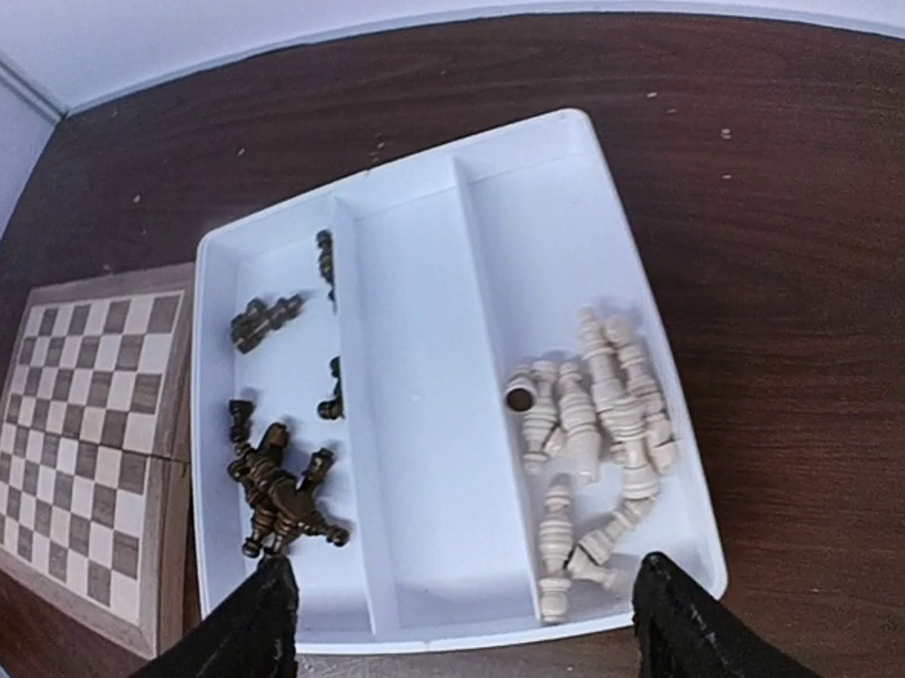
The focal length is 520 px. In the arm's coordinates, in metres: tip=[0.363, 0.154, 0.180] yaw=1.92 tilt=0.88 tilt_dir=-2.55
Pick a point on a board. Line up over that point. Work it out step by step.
Board: pixel (91, 436)
Spot straight below the gripper: (555, 552)
Offset right in the picture ≈ -0.337 m
Offset up in the picture ≈ 0.062 m
Picture right, in the arm's axes = (cos(yaw), sin(yaw)) = (cos(1.92), sin(1.92)) = (-0.342, 0.940)
Picture up, in the arm's axes = (-sin(yaw), cos(yaw)) = (-0.940, -0.342)
Move = offset right × picture right + offset up × picture up = -0.337 × (-0.342, 0.940) + 0.062 × (-0.940, -0.342) = (0.057, -0.338) m
Target = tip + move = (0.363, 0.154) + (0.057, -0.338) = (0.420, -0.184) m
Length of the move = √(0.057² + (-0.338)²) = 0.343 m
Lined up to begin with (within 0.02 m)? 0.343 ≥ 0.02, so no
